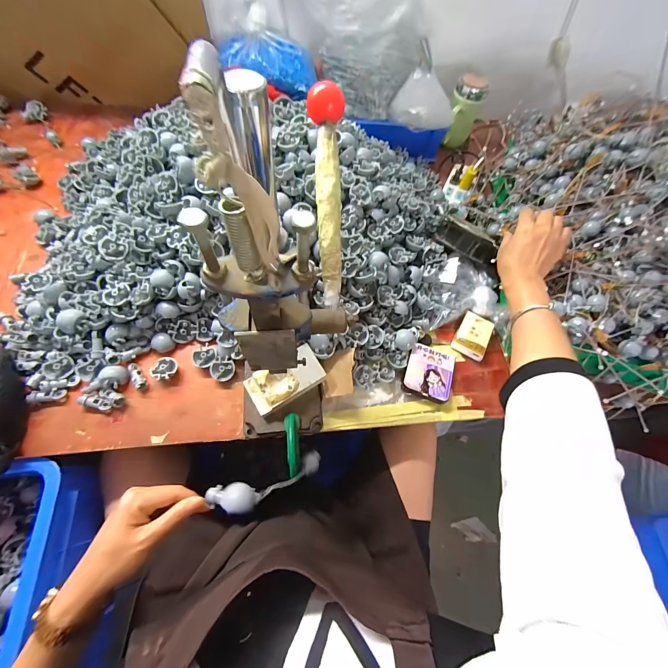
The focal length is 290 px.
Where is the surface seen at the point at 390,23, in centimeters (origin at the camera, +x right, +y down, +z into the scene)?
(11.5, -63.3, 59.0)

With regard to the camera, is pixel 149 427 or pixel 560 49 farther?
pixel 560 49

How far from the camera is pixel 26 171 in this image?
2.009 feet

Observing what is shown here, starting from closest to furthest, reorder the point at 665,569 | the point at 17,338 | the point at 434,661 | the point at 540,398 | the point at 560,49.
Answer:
the point at 434,661 → the point at 540,398 → the point at 17,338 → the point at 665,569 → the point at 560,49

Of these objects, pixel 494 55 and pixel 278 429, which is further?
pixel 494 55

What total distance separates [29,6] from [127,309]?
2.684 ft

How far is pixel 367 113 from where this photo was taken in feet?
2.275

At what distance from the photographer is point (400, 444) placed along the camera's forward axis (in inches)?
20.53

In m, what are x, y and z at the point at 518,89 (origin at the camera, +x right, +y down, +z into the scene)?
(0.564, -0.749, 0.887)

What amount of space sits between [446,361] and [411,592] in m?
0.346

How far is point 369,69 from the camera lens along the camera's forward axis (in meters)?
0.655

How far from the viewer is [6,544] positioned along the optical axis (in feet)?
1.481

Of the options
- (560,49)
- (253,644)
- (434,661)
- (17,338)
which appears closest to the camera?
(434,661)

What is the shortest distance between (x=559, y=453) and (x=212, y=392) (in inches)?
17.73

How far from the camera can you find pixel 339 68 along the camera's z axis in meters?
0.673

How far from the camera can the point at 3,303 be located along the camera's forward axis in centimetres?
50.6

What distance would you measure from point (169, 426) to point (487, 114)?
48.83 inches

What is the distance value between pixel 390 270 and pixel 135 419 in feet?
1.527

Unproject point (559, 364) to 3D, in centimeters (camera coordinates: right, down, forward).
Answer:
(25.9, 3.5, 33.2)

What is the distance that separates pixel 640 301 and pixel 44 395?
88.2 cm

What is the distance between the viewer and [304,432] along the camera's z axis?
433 mm

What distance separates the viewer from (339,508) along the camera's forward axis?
528 millimetres

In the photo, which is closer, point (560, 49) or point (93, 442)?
point (93, 442)
